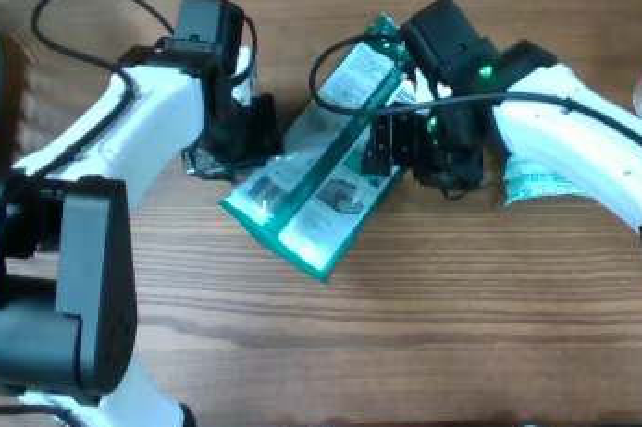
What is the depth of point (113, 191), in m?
0.47
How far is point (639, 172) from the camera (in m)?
0.51
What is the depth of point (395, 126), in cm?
79.1
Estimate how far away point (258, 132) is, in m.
0.83
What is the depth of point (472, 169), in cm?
81.5
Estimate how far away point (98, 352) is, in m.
0.46
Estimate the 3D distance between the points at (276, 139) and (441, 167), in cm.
16.5
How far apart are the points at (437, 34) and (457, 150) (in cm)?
11.4
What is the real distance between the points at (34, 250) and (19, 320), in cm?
5.4
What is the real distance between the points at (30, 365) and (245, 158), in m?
0.38
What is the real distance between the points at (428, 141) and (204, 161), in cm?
22.7
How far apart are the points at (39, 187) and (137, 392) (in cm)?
19.2
